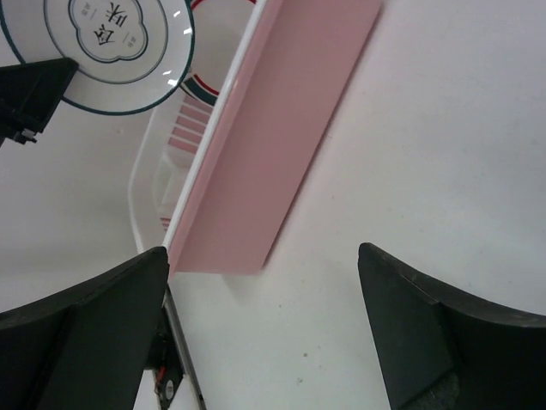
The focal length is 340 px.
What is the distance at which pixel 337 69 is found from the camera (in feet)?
1.263

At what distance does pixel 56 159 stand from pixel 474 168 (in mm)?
753

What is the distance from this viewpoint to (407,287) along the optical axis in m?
0.093

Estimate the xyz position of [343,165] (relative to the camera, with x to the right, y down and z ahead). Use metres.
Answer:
(0.079, -0.044, 0.381)

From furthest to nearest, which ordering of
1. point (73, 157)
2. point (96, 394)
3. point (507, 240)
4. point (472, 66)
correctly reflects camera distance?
1. point (73, 157)
2. point (472, 66)
3. point (507, 240)
4. point (96, 394)

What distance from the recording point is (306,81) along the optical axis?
369 mm

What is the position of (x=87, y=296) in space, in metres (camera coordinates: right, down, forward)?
(-0.050, 0.024, 0.090)

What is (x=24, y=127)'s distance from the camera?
330mm

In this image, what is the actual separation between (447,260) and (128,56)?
38.1 cm

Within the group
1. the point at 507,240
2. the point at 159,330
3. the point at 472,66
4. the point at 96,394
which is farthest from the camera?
the point at 159,330

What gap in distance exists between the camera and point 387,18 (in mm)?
382

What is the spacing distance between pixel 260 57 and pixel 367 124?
133 millimetres

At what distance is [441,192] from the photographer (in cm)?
27.5

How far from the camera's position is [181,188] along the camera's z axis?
1.763 feet

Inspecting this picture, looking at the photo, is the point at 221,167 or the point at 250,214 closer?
the point at 221,167

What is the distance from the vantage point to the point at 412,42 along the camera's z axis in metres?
0.343

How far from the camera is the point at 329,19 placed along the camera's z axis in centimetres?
35.4

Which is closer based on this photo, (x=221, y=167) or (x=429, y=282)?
(x=429, y=282)

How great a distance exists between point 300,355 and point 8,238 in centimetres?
70.5

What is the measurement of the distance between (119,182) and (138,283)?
2.400 ft

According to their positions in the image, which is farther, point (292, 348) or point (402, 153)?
point (292, 348)

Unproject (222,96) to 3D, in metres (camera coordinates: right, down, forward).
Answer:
(-0.048, -0.103, 0.324)

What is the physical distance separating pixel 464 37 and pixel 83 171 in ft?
2.399
